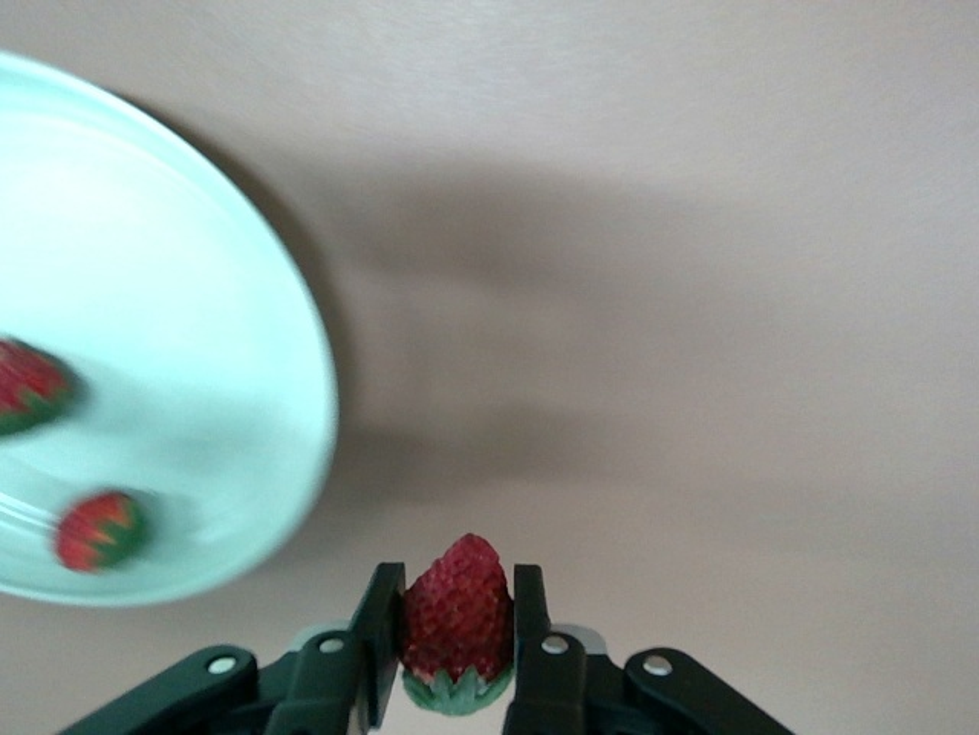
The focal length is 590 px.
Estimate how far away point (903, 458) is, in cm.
25.6
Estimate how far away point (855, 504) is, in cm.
26.4
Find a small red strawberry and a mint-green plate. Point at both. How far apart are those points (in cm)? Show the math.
Small red strawberry: pixel (100, 532), depth ≈ 23.3 cm
Mint-green plate: pixel (144, 271), depth ≈ 20.8 cm
Gap in the image plane ≈ 10.4 cm
Depth gap = 23.3 - 20.8 = 2.5 cm
Total distance = √(gap in the image plane² + depth gap²) = √(10.4² + 2.5²) = 10.7 cm
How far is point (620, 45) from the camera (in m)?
0.19
